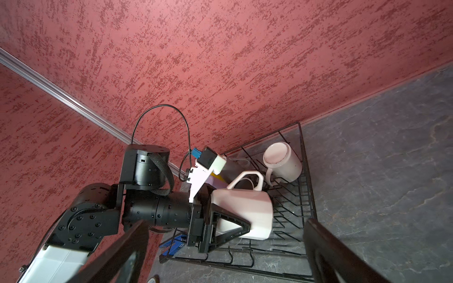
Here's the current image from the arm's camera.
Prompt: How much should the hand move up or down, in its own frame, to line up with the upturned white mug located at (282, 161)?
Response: down by 148 millimeters

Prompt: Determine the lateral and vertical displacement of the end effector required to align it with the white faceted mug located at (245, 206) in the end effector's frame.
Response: right by 40 millimeters, down by 139 millimeters

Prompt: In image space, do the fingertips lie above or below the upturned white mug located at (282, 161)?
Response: below

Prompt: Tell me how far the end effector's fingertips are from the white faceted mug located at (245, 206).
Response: 199 millimeters

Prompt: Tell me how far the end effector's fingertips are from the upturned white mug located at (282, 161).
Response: 349 millimeters

